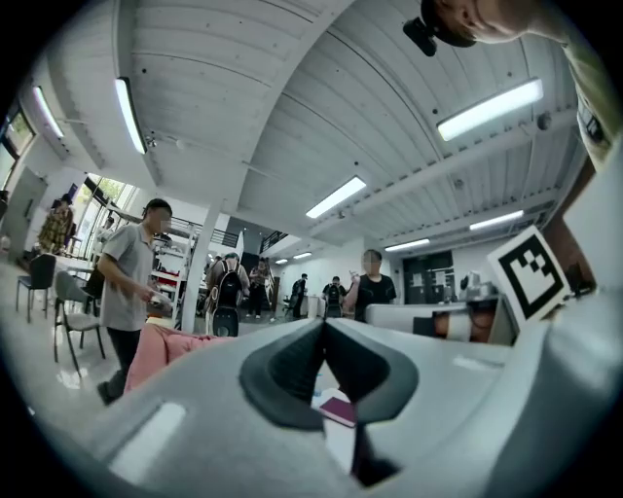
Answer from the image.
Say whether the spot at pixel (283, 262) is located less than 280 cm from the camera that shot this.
Nope
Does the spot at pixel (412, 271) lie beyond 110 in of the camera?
Yep
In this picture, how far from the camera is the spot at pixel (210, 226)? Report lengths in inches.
Depth: 104 in.
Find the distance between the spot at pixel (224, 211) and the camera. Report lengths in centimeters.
It's 288 cm away.
